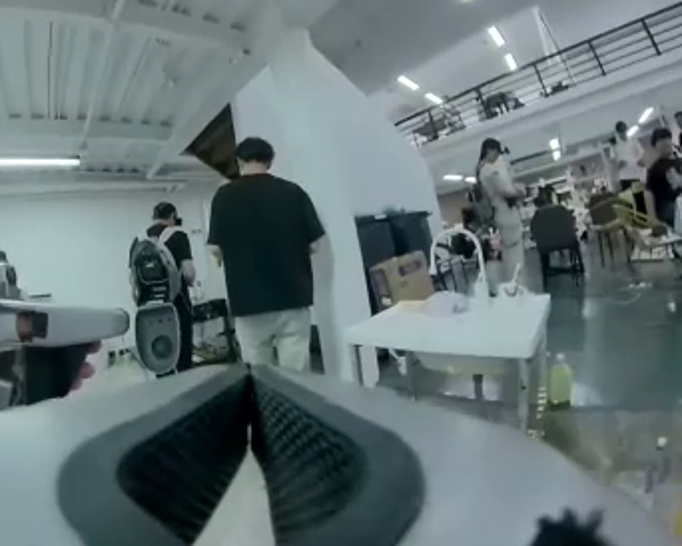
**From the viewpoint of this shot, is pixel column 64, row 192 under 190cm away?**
No.

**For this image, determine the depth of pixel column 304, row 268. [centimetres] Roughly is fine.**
156cm.

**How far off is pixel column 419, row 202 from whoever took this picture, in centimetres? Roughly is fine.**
435cm.

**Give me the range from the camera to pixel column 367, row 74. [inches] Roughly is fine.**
264in.

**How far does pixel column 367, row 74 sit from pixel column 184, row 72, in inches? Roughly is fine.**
241in.

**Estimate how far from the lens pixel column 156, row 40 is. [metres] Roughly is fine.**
1.48m.

